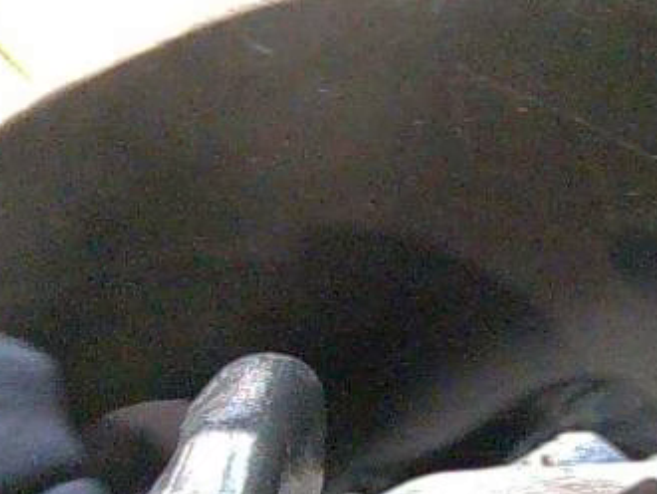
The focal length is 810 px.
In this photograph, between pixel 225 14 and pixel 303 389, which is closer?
pixel 303 389

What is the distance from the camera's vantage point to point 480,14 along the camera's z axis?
0.478 ft

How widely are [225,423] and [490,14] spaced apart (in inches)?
3.85

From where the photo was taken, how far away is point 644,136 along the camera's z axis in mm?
138

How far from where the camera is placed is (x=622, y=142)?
14.4cm

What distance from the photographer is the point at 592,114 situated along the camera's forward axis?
14.4 centimetres

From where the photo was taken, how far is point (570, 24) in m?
0.132

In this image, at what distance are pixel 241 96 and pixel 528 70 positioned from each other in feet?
0.239

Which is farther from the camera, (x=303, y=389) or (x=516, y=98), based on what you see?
(x=516, y=98)

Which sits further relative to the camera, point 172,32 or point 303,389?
point 172,32

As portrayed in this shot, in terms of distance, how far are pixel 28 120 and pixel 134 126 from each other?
0.96 inches

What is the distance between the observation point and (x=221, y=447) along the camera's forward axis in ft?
0.232

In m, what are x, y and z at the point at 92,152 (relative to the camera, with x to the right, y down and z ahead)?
(-0.058, -0.023, 0.211)

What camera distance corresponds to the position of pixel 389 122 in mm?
185

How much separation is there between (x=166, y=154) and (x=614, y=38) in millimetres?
121

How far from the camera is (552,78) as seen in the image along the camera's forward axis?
14.5 centimetres

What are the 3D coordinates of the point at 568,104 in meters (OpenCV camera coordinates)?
(0.044, -0.026, 0.148)
